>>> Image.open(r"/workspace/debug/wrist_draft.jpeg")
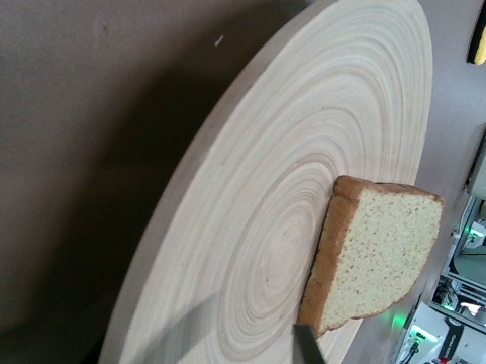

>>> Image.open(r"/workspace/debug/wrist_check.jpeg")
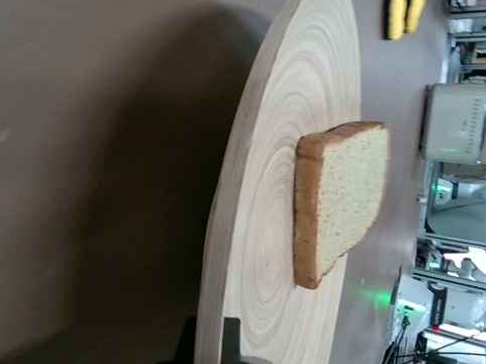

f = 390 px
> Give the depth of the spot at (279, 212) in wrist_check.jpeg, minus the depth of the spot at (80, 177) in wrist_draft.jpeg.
110 millimetres
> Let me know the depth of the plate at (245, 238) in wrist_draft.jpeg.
approximately 184 millimetres
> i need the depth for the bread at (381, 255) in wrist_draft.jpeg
approximately 292 millimetres
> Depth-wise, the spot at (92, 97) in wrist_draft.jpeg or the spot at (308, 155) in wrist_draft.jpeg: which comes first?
the spot at (92, 97) in wrist_draft.jpeg
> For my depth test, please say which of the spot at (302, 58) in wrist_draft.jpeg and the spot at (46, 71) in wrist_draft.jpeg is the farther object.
the spot at (302, 58) in wrist_draft.jpeg
